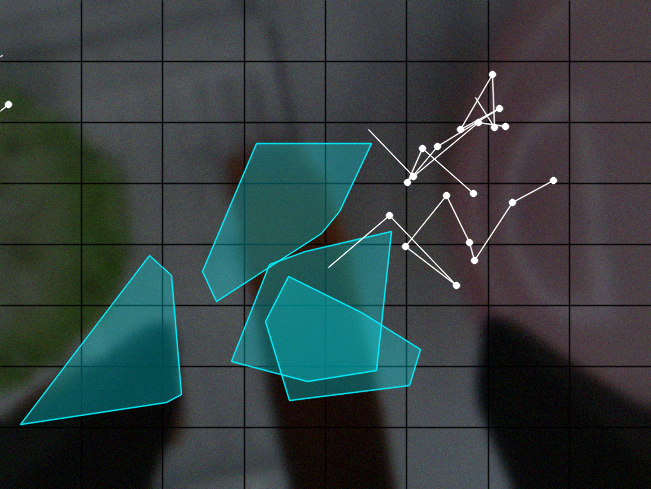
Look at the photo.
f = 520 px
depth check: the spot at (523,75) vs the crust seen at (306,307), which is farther The spot at (523,75)
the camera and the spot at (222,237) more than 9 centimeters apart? Yes
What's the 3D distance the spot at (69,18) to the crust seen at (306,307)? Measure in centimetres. 18.6 centimeters
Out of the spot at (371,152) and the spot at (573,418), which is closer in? The spot at (573,418)
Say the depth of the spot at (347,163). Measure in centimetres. 21.5 centimeters
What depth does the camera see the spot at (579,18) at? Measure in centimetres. 19.4 centimeters
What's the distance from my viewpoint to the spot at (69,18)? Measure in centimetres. 20.8 centimeters
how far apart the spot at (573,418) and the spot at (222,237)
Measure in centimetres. 16.3 centimeters
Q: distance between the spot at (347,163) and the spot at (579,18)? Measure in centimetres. 10.2 centimeters
